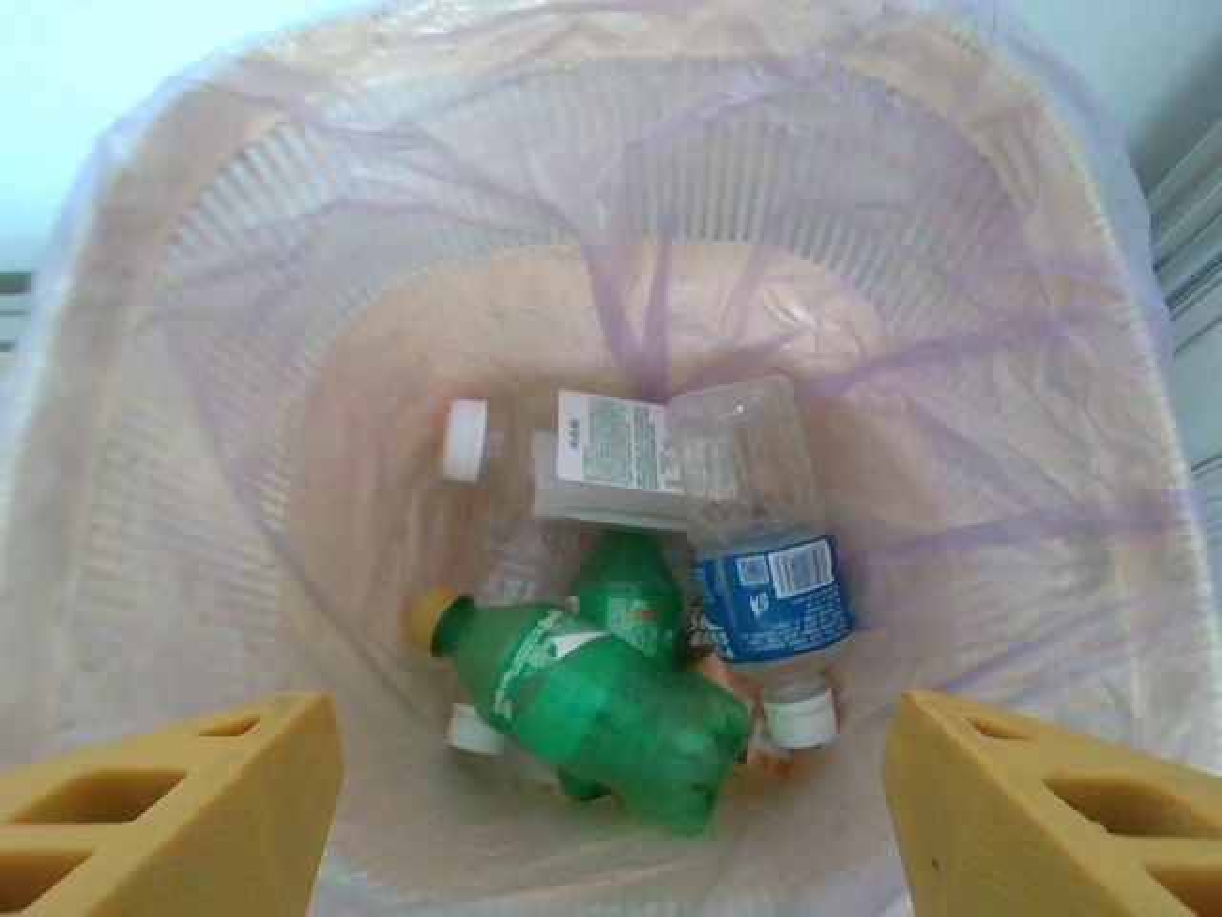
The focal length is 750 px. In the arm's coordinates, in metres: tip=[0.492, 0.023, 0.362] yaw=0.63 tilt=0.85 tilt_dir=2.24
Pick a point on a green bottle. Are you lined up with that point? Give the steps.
Green bottle: at (592, 717)
Spot straight below the gripper: (640, 746)
Offset right in the image ≈ -0.020 m
Offset up in the image ≈ 0.012 m
Image right, in the arm's axes = (cos(yaw), sin(yaw)) = (cos(0.63), sin(0.63)) = (0.808, 0.589)
Image up, in the arm's axes = (-sin(yaw), cos(yaw)) = (-0.589, 0.808)
Move = offset right × image right + offset up × image up = -0.020 × (0.808, 0.589) + 0.012 × (-0.589, 0.808) = (-0.023, -0.002) m
Goal = tip + move = (0.492, 0.023) + (-0.023, -0.002) = (0.469, 0.021) m
Distance to move = √((-0.023)² + (-0.002)²) = 0.023 m
Lined up (within 0.02 m)? 0.023 ≥ 0.02, so no
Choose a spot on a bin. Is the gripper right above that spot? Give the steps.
Bin: at (191, 383)
Spot straight below the gripper: (640, 746)
Offset right in the image ≈ -0.125 m
Offset up in the image ≈ 0.096 m
Image right, in the arm's axes = (cos(yaw), sin(yaw)) = (cos(0.63), sin(0.63)) = (0.808, 0.589)
Image up, in the arm's axes = (-sin(yaw), cos(yaw)) = (-0.589, 0.808)
Move = offset right × image right + offset up × image up = -0.125 × (0.808, 0.589) + 0.096 × (-0.589, 0.808) = (-0.158, 0.004) m
Goal = tip + move = (0.492, 0.023) + (-0.158, 0.004) = (0.334, 0.027) m
Distance to move = √((-0.158)² + 0.004²) = 0.158 m
Lined up (within 0.02 m)? 0.158 ≥ 0.02, so no
